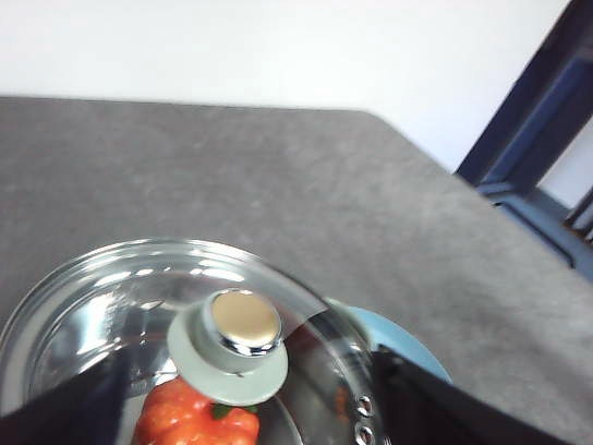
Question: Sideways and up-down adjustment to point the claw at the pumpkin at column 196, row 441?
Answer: Centering the claw on the pumpkin at column 196, row 441 means moving it 3.4 cm left and 13.7 cm down.

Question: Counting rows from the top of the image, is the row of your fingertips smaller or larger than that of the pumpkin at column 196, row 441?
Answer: The row number is smaller for the fingertips.

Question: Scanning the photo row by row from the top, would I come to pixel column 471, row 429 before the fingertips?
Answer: No.

